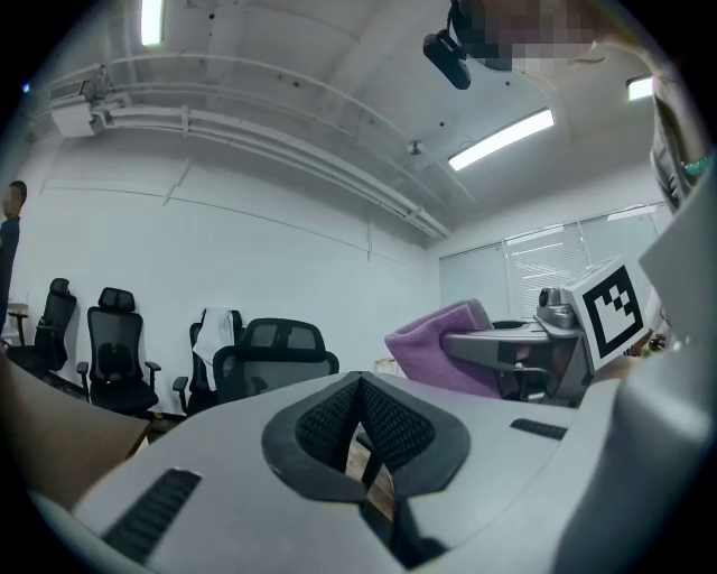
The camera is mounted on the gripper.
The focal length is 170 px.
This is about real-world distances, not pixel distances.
The straight-line distance between the point at [444, 296] and the point at [214, 241] is 3.16m.
The straight-line distance between the point at [260, 211] and the point at [475, 261] is 2.96m.
The straight-line distance between the point at [295, 219] and the point at [418, 219] is 1.72m.
Looking through the camera, the point at [251, 166] is about 1.62m away.
From where the picture was taken, the point at [295, 219] is about 1.85m away.
The point at [418, 219] appears at a camera distance of 2.32m.
